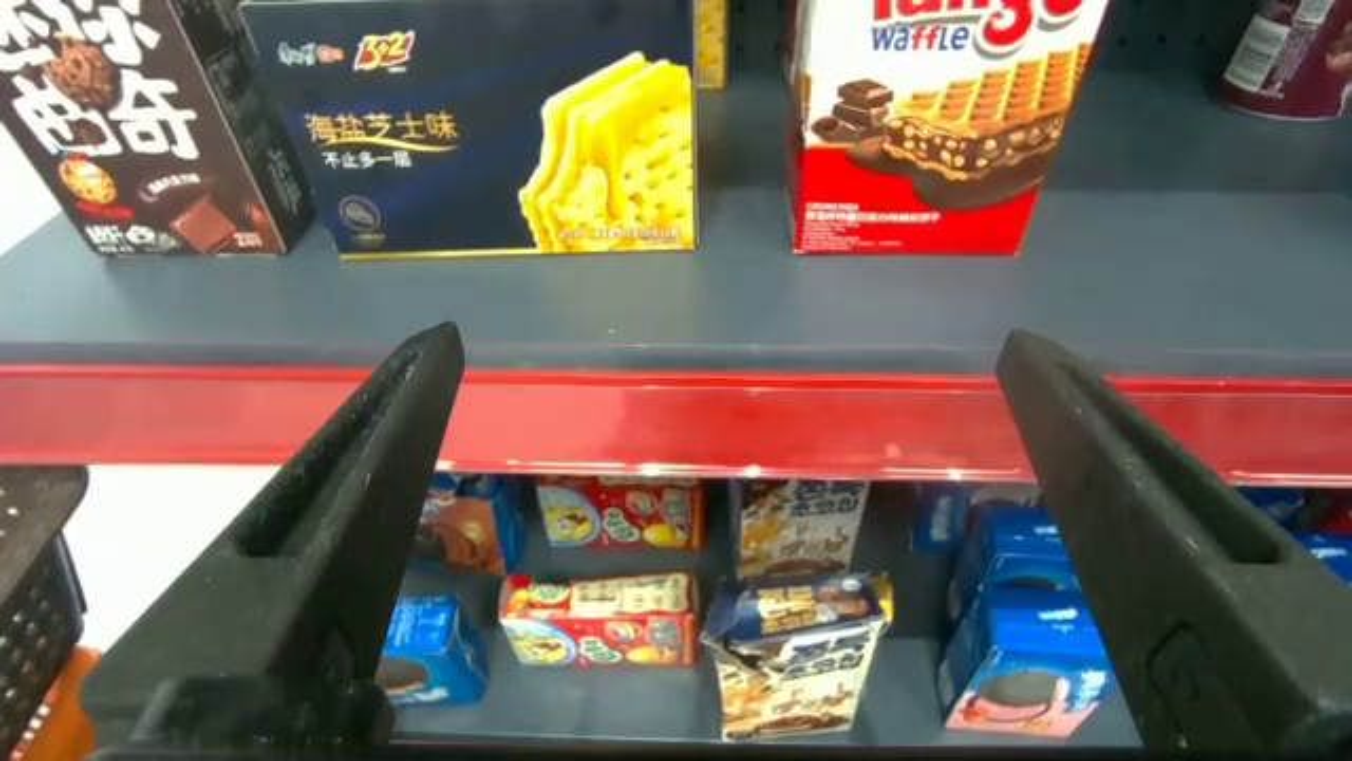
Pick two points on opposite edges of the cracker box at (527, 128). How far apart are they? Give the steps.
Physical size ≈ 15.5 cm
Endpoints: (288, 128), (691, 128)
Apparent size = 691 - 288 = 403 px
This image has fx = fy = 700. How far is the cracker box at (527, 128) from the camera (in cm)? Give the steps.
Depth = focal length × physical size / apparent size = 700 × 15.5 / 403 = 26.9 cm
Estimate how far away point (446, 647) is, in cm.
51.0
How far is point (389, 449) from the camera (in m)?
0.094
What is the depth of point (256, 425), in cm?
25.7
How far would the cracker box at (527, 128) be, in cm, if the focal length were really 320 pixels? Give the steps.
Depth = focal length × physical size / apparent size = 320 × 15.5 / 403 = 12.3 cm
